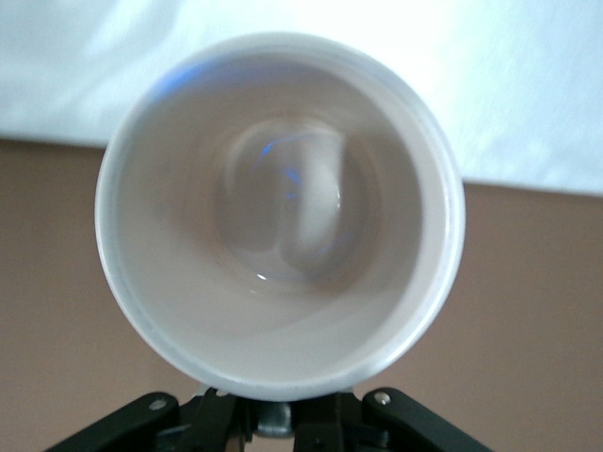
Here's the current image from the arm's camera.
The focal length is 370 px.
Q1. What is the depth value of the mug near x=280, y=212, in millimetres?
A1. 176

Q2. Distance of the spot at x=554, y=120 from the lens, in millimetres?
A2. 233

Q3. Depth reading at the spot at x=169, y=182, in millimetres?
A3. 126

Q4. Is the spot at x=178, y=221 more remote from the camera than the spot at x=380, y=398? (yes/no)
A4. Yes.

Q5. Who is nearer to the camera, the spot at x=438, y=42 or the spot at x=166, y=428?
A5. spot at x=166, y=428

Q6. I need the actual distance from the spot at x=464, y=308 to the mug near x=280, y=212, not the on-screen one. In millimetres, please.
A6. 145

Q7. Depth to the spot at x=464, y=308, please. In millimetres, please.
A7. 238

